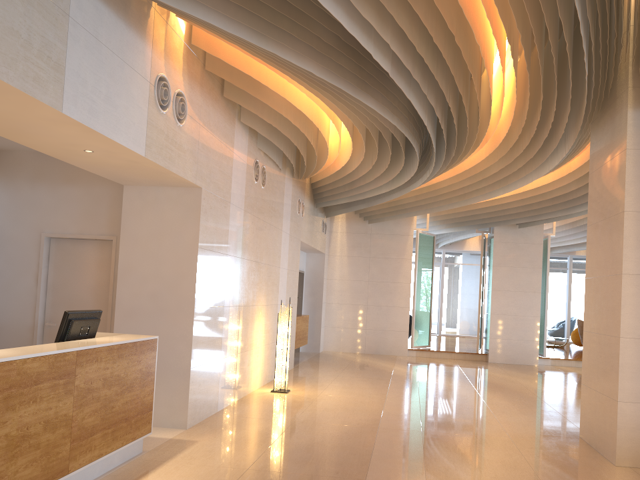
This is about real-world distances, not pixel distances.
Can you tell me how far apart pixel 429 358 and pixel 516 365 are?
2194 mm

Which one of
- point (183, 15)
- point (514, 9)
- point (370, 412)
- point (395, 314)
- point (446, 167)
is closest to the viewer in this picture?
point (514, 9)

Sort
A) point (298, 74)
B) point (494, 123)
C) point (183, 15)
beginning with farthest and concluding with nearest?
point (494, 123) > point (298, 74) > point (183, 15)

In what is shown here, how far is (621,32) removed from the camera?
5568mm

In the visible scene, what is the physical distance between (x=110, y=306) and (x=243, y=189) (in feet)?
7.68

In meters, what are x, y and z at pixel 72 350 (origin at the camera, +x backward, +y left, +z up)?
(-4.12, 1.71, -0.76)

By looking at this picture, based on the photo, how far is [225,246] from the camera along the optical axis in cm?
735

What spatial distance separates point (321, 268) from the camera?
15.6 m

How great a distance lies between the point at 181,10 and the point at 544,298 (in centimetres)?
1341

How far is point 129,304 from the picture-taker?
650 centimetres

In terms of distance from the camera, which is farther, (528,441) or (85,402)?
(528,441)

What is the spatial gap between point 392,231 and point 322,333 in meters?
3.31

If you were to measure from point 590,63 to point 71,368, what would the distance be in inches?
228

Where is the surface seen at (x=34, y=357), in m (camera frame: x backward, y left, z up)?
(-3.71, 1.78, -0.73)

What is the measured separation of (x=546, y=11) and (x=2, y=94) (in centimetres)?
383

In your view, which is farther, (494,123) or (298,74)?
(494,123)

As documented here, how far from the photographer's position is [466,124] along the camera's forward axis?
8.47 metres

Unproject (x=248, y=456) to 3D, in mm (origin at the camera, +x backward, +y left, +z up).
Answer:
(-5354, 655, -1981)

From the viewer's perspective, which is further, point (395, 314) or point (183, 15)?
point (395, 314)

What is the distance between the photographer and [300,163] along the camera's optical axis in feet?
38.9

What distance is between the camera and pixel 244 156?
8.04 meters

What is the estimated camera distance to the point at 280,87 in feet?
24.1

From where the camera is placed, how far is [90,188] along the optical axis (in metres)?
6.93
